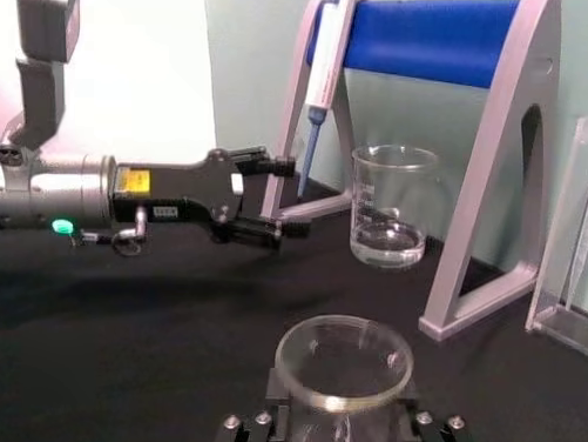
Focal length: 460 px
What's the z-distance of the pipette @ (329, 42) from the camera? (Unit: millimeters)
485 millimeters.
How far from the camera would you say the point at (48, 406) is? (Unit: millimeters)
325 millimeters.
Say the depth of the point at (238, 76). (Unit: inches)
37.3 inches.
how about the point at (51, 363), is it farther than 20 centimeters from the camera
Yes.
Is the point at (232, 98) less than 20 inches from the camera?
No.
